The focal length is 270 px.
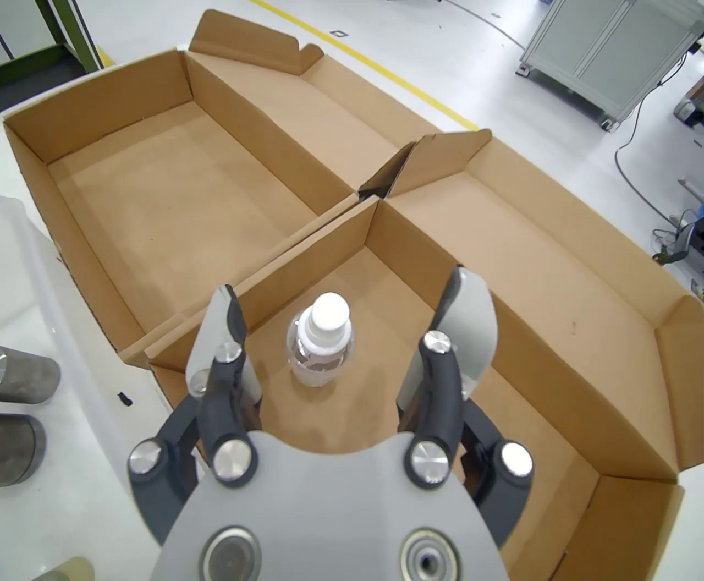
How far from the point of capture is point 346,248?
0.254 meters

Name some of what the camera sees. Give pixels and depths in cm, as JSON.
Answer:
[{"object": "white cap", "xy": [322, 347], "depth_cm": 12.0}]

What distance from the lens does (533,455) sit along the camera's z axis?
0.211 meters

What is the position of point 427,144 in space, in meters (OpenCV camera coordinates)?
(0.074, -0.118, 0.226)

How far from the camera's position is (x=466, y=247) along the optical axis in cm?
22.5

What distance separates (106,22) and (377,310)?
2.867m

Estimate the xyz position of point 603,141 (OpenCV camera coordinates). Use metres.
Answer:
(1.775, -0.945, 1.623)

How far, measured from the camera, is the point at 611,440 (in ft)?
0.607

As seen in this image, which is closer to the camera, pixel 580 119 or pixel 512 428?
pixel 512 428

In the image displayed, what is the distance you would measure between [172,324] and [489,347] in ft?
0.582

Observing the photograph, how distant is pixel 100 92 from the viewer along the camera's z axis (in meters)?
0.280

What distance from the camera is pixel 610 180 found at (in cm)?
142.8

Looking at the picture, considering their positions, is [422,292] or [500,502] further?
[422,292]

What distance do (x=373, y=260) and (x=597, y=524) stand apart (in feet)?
0.962

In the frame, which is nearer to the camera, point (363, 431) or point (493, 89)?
point (363, 431)

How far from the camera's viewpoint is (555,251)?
0.299 metres

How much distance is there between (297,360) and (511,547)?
229 millimetres

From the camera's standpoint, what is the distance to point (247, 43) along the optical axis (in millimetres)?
350
